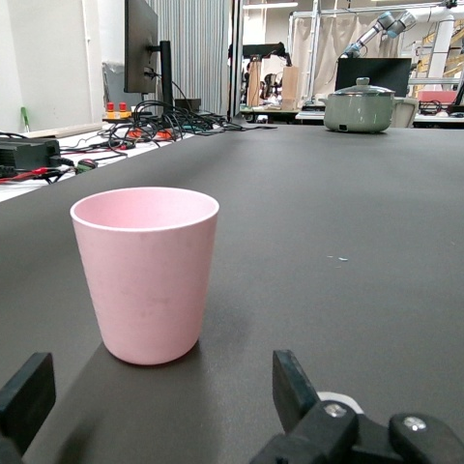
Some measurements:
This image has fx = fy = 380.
In the real world, the longest dimension of the cup @ (x=147, y=274) is about 102 millimetres.
The real width of the cup @ (x=147, y=274) is roughly 61 millimetres.
